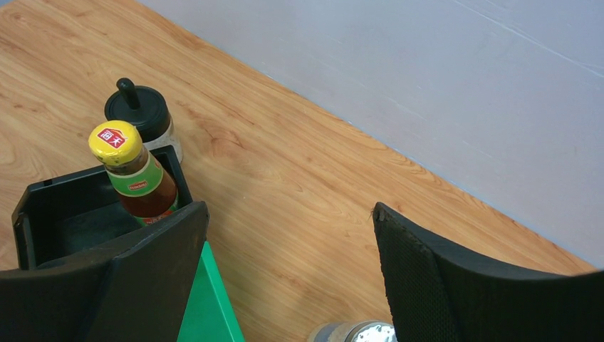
Given the gripper's current pointing direction, how far ahead of the fingertips is the sauce bottle near (x=143, y=184)?
=> 7.3cm from the fingertips.
Where does the sauce bottle near (x=143, y=184) sit, left or right, with respect to the gripper?
=> Going by the photo, left.
